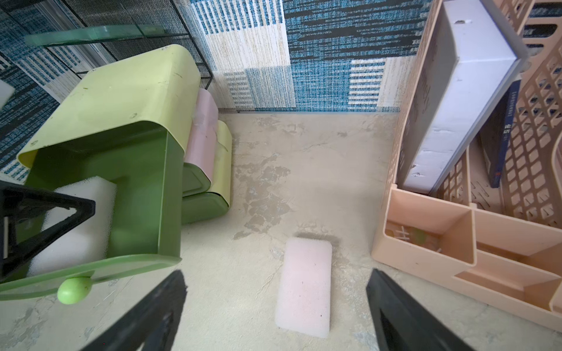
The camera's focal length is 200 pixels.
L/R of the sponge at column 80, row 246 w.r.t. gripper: Left
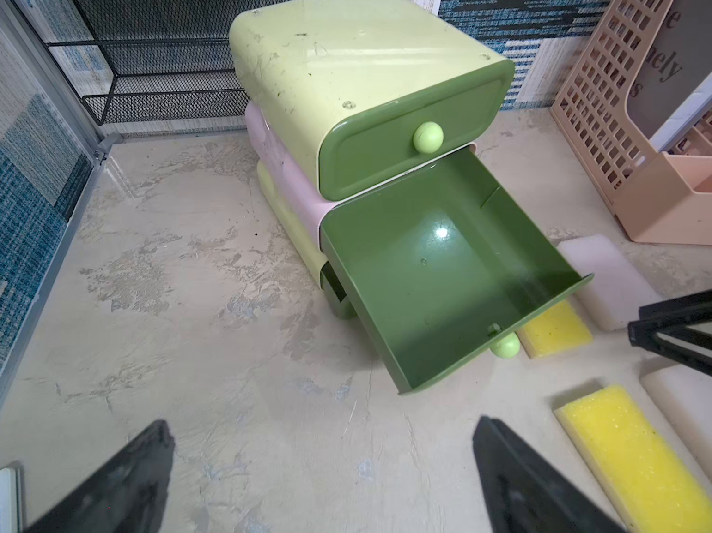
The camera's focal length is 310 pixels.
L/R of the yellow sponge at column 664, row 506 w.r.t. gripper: Right
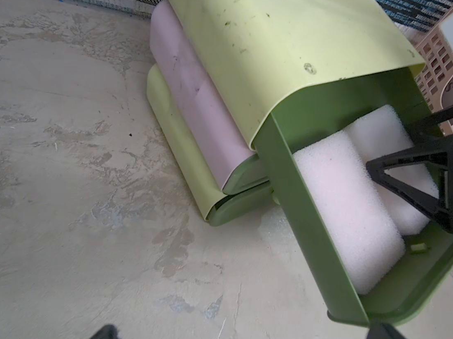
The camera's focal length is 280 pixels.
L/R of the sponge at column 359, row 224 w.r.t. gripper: Right
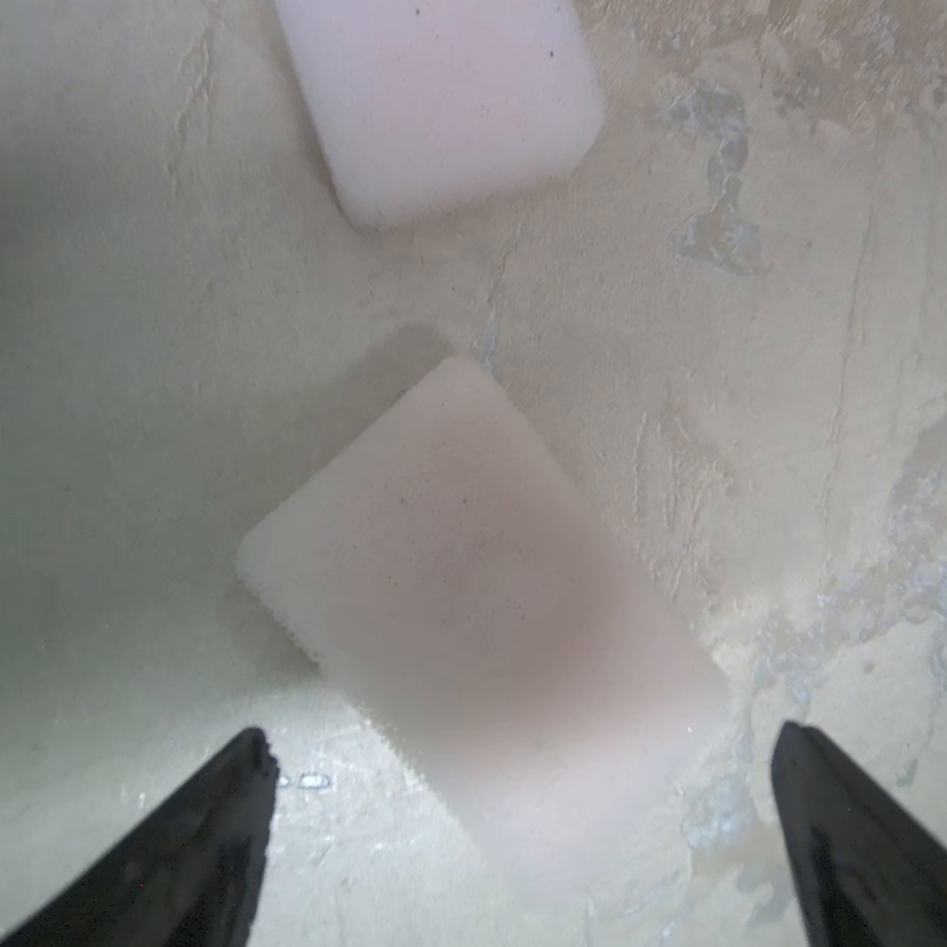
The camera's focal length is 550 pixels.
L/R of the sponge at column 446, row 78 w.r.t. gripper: Left
